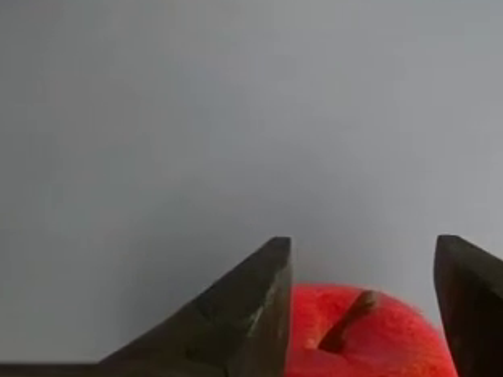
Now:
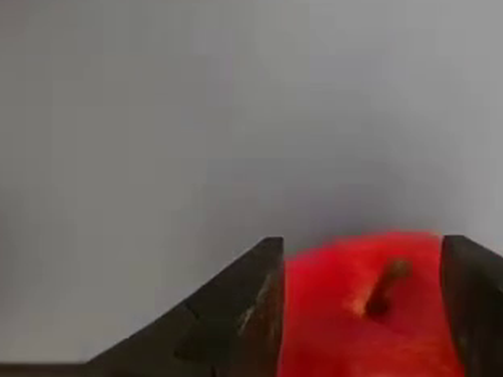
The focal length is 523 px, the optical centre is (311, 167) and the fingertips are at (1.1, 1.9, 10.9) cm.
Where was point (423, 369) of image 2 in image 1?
out of view
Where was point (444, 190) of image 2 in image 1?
[371, 237]
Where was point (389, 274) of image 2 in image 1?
[356, 309]
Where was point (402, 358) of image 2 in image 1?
out of view
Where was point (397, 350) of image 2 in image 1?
out of view
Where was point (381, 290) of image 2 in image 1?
[340, 329]
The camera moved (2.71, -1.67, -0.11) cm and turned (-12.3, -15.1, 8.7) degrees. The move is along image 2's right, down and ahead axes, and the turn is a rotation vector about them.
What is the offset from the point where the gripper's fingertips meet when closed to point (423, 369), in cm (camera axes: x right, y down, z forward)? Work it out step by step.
Same point in image 1: out of view, so can't triangulate
Estimated depth ≈ 10.1 cm
Right of the camera = (x - centre x) · depth / focal length = (423 - 311) · 10.1 / 523 = 2.2 cm
Down from the camera = (y - centre y) · depth / focal length = (369 - 167) · 10.1 / 523 = 3.9 cm
From the fingertips = (right, down, depth) - fingertips = (2.2, 3.9, 10.1) - (1.1, 1.9, 10.9) = (1.1, 2.0, -0.8) cm
Between the fingers? maybe
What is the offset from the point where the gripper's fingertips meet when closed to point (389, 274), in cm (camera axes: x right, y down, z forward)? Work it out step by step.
Same point in image 1: (356, 309)
Lens distortion: small
Corrected for the turn = (356, 309) rotated by (12.3, 15.1, -8.7) degrees = (511, 179)
Shift in x = 511 - 389 = 122 px
Pixels from centre = 511 - 311 = 200 px
Depth = (focal length · move right - pixels from centre · move ahead) / shift = (523 · 2.71 - 200 · (-0.11)) / 122 = (1417.33 - (-22)) / 122 = 1439.33 / 122 = 11.8 cm
Right of the camera = (x - centre x) · depth / focal length = (389 - 311) · 11.8 / 523 = 1.8 cm
Down from the camera = (y - centre y) · depth / focal length = (274 - 167) · 11.8 / 523 = 2.4 cm
From the fingertips = (right, down, depth) - fingertips = (1.8, 2.4, 11.8) - (1.1, 1.9, 10.9) = (0.7, 0.5, 0.9) cm
Between the fingers? maybe
